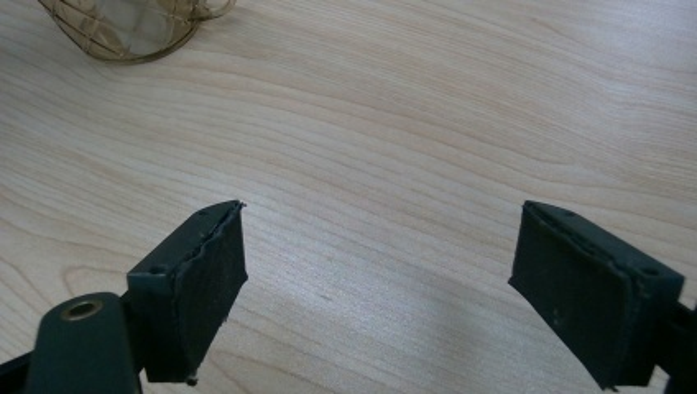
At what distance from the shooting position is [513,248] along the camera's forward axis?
0.138 metres

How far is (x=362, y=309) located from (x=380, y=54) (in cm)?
13.2

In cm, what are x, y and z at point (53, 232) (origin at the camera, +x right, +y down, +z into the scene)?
(-11.9, 1.4, 14.4)

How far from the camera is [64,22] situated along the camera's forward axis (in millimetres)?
171

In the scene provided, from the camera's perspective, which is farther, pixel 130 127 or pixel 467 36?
pixel 467 36

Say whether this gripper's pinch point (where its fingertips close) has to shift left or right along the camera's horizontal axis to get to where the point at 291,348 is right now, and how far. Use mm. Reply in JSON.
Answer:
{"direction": "left", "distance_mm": 28}

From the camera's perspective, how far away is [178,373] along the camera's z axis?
67 mm

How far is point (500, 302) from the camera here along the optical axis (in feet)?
0.422

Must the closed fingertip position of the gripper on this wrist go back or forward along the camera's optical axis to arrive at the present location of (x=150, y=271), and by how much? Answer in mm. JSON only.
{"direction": "back", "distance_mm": 50}

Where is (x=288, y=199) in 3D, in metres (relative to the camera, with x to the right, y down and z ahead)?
(-0.025, 0.001, 0.149)

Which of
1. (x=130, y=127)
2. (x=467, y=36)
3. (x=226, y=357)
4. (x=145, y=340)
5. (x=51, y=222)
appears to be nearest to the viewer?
(x=145, y=340)

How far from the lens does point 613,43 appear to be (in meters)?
0.193

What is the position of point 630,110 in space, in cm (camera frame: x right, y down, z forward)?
(13.6, -4.1, 17.0)

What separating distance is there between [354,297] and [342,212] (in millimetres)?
35

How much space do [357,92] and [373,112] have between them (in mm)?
15

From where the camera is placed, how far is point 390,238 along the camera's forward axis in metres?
0.141

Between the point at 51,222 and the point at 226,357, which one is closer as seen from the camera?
the point at 226,357

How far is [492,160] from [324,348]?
0.105 m

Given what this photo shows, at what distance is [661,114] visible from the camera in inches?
6.65

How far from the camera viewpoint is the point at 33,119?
17.2cm

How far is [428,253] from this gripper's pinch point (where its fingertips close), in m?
0.037

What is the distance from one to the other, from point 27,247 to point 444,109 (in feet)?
0.615

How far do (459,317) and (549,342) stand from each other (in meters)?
0.031

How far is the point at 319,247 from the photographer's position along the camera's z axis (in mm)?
139

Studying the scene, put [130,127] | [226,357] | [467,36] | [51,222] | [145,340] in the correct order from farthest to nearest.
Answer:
[467,36], [130,127], [51,222], [226,357], [145,340]

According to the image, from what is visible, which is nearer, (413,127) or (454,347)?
(454,347)

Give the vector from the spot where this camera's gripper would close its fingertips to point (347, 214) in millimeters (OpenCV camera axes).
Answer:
(-9, 1, 33)
